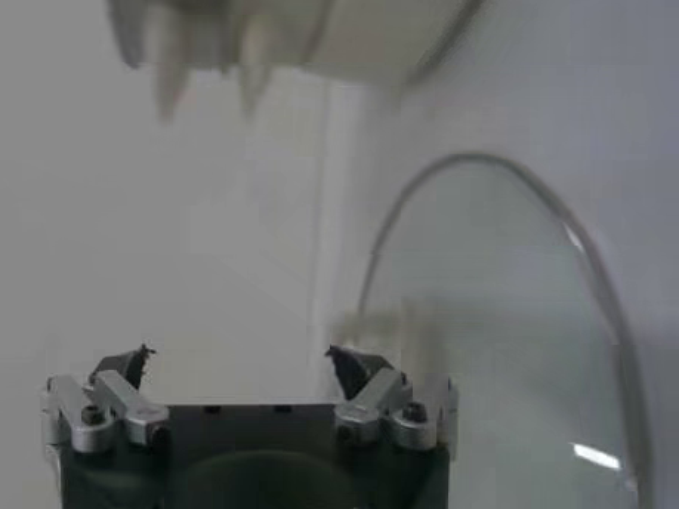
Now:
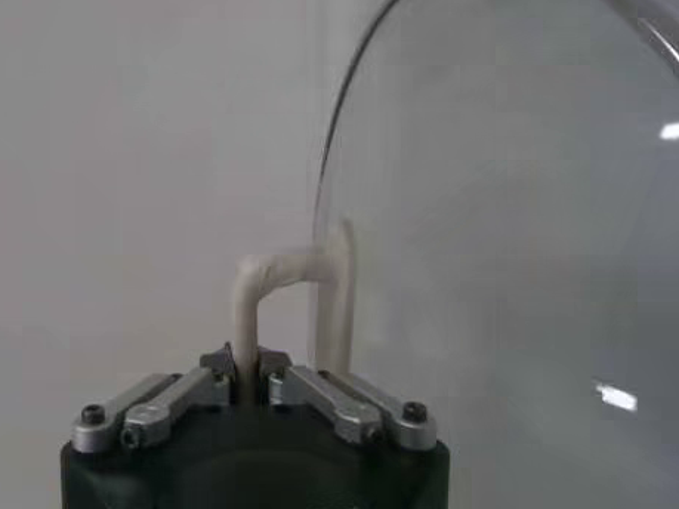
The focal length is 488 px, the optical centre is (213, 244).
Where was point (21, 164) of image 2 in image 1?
[38, 257]
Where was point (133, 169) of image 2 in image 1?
[131, 271]
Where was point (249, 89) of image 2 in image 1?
[233, 218]
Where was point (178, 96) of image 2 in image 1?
[175, 217]
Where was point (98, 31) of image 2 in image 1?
[118, 160]
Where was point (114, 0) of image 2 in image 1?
[134, 138]
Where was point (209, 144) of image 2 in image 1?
[196, 258]
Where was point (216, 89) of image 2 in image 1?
[207, 215]
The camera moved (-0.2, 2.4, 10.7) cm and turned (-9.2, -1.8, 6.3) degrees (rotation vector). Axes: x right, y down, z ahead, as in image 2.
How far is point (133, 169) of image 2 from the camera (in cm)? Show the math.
In image 1: (131, 271)
Lens distortion: small
With the camera's turn undone = (131, 271) rotated by (9.2, 1.8, -6.3) degrees = (146, 201)
Shift in y = 201 - 169 = 32 px
Pixels from centre = 201 - 244 = -43 px
Depth = (focal length * move down - pixels from centre * move ahead) / shift = (488 * 2.4 - (-43) * 10.7) / 32 = (1171.2 - (-460.1)) / 32 = 1631.3 / 32 = 51.0 cm
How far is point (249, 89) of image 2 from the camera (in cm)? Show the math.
In image 1: (233, 218)
Lens distortion: small
With the camera's turn undone = (233, 218) rotated by (9.2, 1.8, -6.3) degrees = (242, 135)
Shift in y = 135 - 89 = 46 px
Pixels from centre = 135 - 244 = -109 px
Depth = (focal length * move down - pixels from centre * move ahead) / shift = (488 * 2.4 - (-109) * 10.7) / 46 = (1171.2 - (-1166.3)) / 46 = 2337.5 / 46 = 50.8 cm
